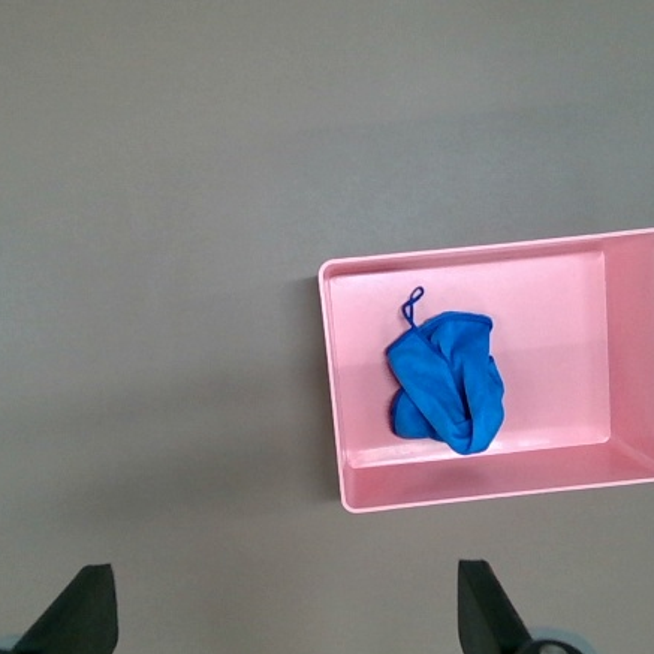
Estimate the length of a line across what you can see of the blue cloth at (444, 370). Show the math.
True size ≈ 10.6 cm
Opposite edges: (395, 374), (495, 367)
Size in the image = √((495 - 395)² + (374 - 367)²) = 100 px
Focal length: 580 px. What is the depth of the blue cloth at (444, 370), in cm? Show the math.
Depth = focal length × true size / size in the image = 580 × 10.6 / 100 = 61.5 cm
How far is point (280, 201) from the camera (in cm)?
60.6
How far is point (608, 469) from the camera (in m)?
0.588
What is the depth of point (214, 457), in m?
0.645
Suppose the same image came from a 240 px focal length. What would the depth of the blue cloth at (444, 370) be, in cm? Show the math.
Depth = focal length × true size / size in the image = 240 × 10.6 / 100 = 25.4 cm
